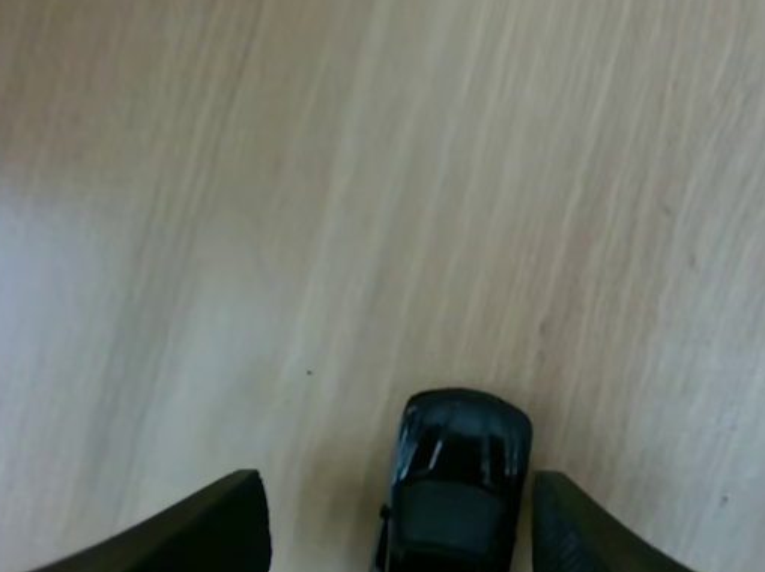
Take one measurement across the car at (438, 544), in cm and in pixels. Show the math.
Real size ≈ 2.8 cm
Opposite edges: (379, 533), (511, 558)
Size in pixels = √((511 − 379)² + (558 − 533)²) = 134 px
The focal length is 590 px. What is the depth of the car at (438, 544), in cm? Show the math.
Depth = focal length × real size ÷ size in pixels = 590 × 2.8 ÷ 134 = 12.3 cm
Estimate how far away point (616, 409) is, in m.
0.13
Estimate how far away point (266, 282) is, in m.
0.14
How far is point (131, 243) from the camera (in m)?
0.14
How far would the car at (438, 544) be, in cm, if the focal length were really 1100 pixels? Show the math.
Depth = focal length × real size ÷ size in pixels = 1100 × 2.8 ÷ 134 = 23.0 cm
